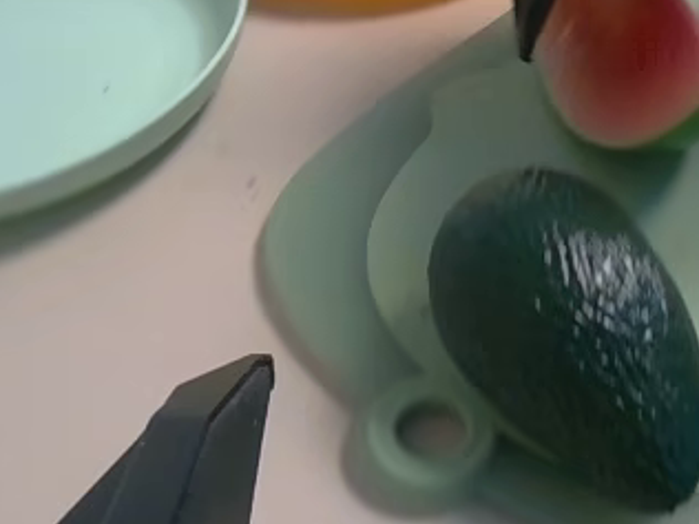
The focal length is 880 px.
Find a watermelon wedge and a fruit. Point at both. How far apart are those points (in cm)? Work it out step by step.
Watermelon wedge: pixel (635, 74), depth ≈ 24.8 cm
Fruit: pixel (558, 308), depth ≈ 19.1 cm
Gap in the image plane ≈ 7.6 cm
Depth gap = 24.8 - 19.1 = 5.7 cm
Distance = √(gap in the image plane² + depth gap²) = √(7.6² + 5.7²) = 9.5 cm
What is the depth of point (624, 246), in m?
0.202
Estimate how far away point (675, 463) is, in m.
0.196
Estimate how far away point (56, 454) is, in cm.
25.0
